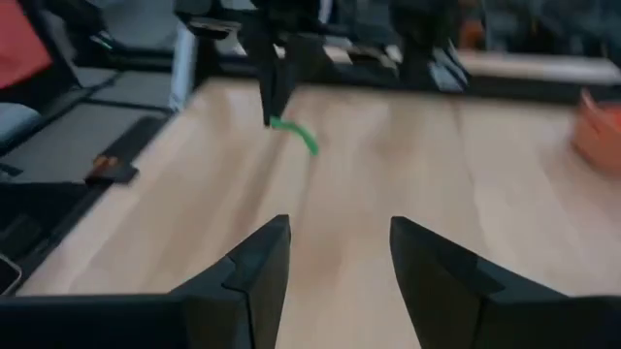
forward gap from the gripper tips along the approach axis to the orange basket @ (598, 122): 11.1 inches.
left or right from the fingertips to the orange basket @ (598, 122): Right.
